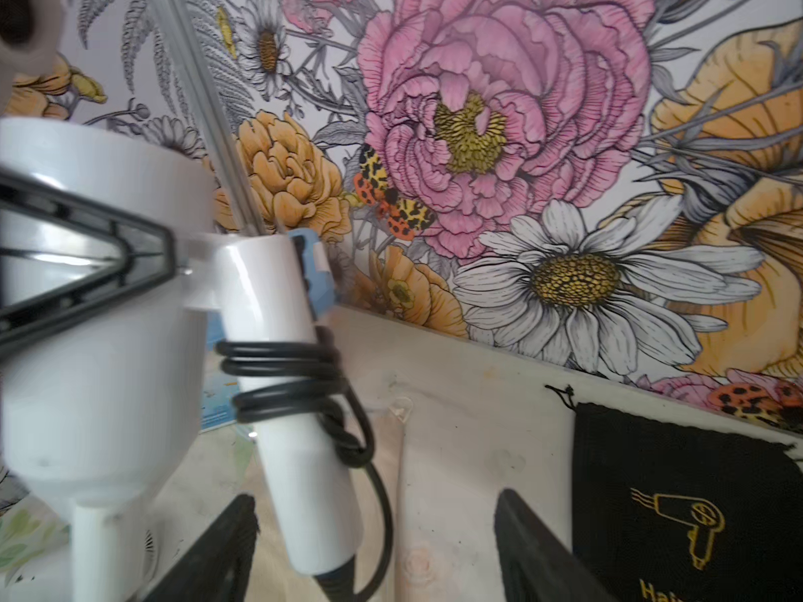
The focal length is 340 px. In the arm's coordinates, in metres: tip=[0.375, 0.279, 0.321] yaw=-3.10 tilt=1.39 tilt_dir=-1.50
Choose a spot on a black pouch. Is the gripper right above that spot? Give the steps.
Black pouch: pixel (700, 519)
Where the gripper would land: below the picture
Offset right in the picture: about 0.272 m
Offset up in the picture: about 0.105 m
Picture right, in the arm's axes = (cos(yaw), sin(yaw)) = (cos(-3.10), sin(-3.10)) = (-0.999, -0.042)
Picture up, in the arm's axes = (-sin(yaw), cos(yaw)) = (0.042, -0.999)
Move = offset right * picture right + offset up * picture up = 0.272 * (-0.999, -0.042) + 0.105 * (0.042, -0.999) = (-0.267, -0.116) m
New position = tip + move = (0.375, 0.279) + (-0.267, -0.116) = (0.108, 0.163) m
Length of the move = sqrt((-0.267)^2 + (-0.116)^2) = 0.291 m
Lined up (within 0.02 m)? 0.291 >= 0.02, so no
